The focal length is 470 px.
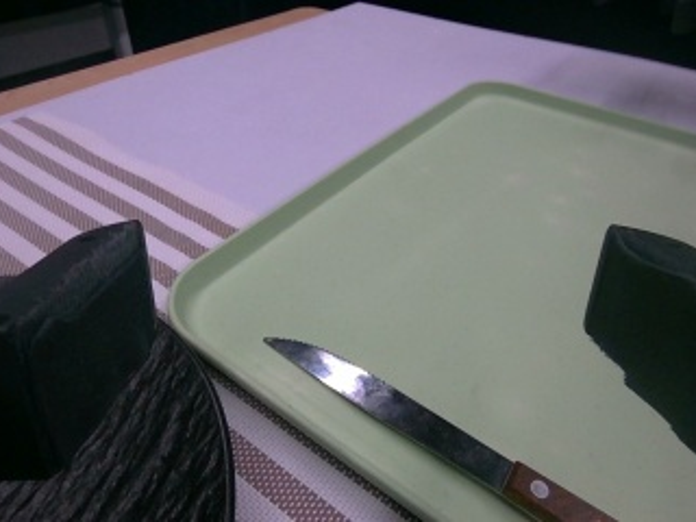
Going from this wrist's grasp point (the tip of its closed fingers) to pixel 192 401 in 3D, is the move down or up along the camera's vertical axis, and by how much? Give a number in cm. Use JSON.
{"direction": "down", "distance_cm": 5.3}

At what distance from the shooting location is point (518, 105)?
427mm

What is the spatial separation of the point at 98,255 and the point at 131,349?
0.057 ft

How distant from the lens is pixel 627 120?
1.296ft

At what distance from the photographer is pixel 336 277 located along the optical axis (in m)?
0.239

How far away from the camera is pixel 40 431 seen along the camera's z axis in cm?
5.9

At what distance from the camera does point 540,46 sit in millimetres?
590

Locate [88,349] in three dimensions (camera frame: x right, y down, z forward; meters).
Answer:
(-0.038, 0.013, 0.068)

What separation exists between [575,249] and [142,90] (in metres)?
0.372

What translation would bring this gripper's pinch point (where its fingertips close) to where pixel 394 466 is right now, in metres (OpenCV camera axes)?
(0.014, 0.078, 0.060)

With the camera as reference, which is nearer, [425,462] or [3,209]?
[425,462]

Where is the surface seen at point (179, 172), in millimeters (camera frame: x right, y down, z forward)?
(-113, -59, 313)

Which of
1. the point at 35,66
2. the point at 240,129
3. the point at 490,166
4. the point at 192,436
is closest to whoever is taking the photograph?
the point at 192,436

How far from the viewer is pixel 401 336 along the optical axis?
21.4 centimetres

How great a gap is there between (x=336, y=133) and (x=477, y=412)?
9.96 inches

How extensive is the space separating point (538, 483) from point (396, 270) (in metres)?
0.119

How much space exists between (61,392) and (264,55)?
499mm

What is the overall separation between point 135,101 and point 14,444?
396 mm

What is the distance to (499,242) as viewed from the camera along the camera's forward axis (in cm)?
27.1

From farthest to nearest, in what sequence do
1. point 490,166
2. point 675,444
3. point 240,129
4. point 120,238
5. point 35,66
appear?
point 35,66
point 240,129
point 490,166
point 675,444
point 120,238

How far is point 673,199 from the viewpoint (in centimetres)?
31.9

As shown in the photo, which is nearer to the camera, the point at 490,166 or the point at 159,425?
the point at 159,425

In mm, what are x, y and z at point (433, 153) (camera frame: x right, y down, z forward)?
(62, -78, 345)

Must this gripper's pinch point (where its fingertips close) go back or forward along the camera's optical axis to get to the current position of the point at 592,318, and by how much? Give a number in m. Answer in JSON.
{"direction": "back", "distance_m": 0.018}

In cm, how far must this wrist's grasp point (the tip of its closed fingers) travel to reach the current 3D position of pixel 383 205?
18.5

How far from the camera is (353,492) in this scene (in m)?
0.164
